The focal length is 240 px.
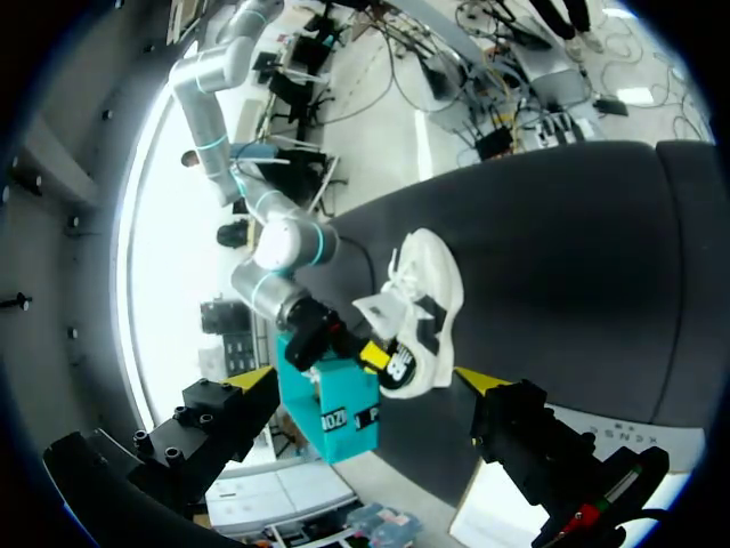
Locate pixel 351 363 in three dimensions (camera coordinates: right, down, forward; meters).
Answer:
(-0.036, 0.196, 0.547)

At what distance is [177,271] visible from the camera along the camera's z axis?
2.396 metres

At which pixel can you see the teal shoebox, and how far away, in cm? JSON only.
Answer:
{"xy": [332, 417], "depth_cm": 48.8}

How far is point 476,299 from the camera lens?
357 mm

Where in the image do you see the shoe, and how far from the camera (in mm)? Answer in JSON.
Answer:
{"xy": [423, 285], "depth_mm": 375}

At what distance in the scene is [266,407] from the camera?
94mm

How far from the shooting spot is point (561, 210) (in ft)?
0.764

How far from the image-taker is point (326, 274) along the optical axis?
0.798 m

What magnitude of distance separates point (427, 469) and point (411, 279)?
0.444 meters

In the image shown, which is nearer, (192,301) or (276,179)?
(276,179)

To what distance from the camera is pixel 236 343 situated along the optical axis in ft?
8.210

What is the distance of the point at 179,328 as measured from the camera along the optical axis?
2398 mm

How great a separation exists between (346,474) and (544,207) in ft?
10.954

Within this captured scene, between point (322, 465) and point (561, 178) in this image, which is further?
point (322, 465)

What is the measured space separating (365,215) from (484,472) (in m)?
0.640

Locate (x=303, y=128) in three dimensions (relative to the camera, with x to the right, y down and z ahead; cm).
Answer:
(-104.1, -252.0, 331.4)

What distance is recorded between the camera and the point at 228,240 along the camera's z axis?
270.1cm

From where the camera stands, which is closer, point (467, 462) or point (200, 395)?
point (200, 395)

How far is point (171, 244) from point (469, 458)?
3.470 meters
